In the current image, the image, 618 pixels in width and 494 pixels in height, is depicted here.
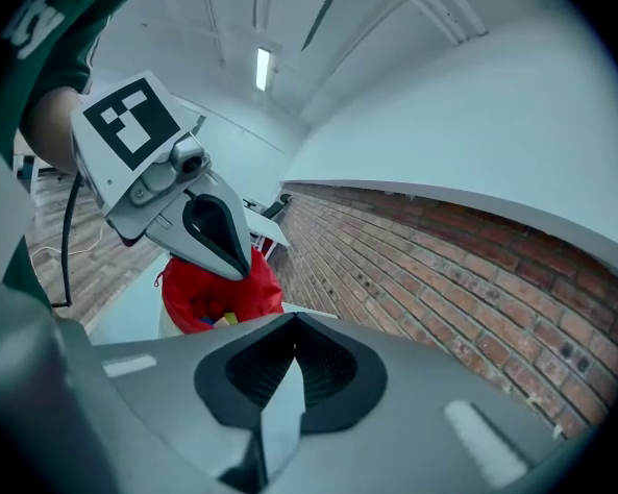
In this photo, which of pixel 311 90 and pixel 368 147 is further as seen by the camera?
pixel 311 90

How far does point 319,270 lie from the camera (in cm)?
110.2

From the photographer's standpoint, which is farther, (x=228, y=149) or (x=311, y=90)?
(x=228, y=149)

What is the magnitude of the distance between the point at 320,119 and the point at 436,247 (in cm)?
378.2

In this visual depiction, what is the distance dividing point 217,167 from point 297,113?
2.466 metres

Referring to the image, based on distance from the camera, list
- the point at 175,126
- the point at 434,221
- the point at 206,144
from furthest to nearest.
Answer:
the point at 206,144, the point at 434,221, the point at 175,126

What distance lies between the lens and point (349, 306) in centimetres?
76.3

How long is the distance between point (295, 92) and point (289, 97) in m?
0.331

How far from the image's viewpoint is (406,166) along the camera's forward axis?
61.6 centimetres

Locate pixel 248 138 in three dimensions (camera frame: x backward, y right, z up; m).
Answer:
(-3.248, -1.482, 2.705)

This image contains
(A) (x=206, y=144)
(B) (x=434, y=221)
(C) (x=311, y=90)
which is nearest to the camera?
(B) (x=434, y=221)

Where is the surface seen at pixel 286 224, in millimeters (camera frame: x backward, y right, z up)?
(-2193, -323, 317)

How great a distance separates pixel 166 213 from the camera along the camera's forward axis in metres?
0.098

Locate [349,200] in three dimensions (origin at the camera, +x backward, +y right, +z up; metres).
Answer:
(-1.141, 0.308, 0.346)

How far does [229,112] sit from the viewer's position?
289.2cm

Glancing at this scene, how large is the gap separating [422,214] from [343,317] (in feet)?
2.015

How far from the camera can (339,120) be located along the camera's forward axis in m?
1.776

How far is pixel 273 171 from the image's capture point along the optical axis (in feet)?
11.889

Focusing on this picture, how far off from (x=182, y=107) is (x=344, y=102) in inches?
151.63

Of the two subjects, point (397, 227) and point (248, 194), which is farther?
point (248, 194)

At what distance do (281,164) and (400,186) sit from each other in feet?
11.979

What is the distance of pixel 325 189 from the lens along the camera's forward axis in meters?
1.570

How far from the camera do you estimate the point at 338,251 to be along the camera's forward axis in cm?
102.1
